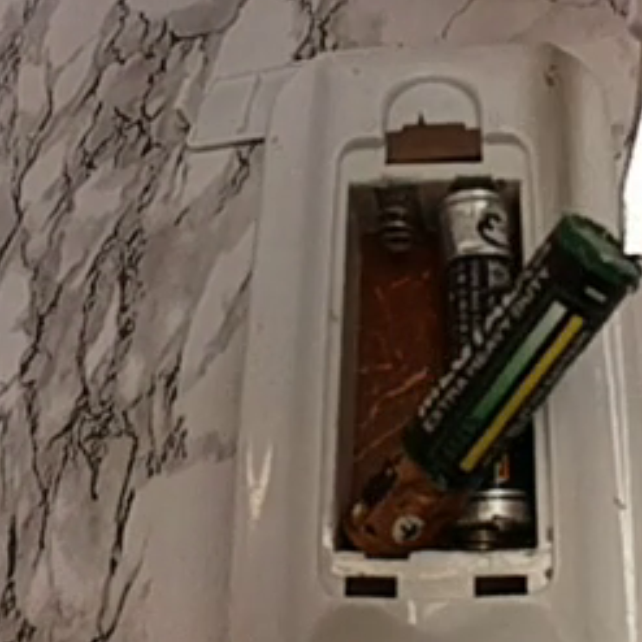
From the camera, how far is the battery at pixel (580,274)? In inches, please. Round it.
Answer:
3 inches
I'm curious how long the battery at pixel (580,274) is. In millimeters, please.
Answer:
41 millimeters
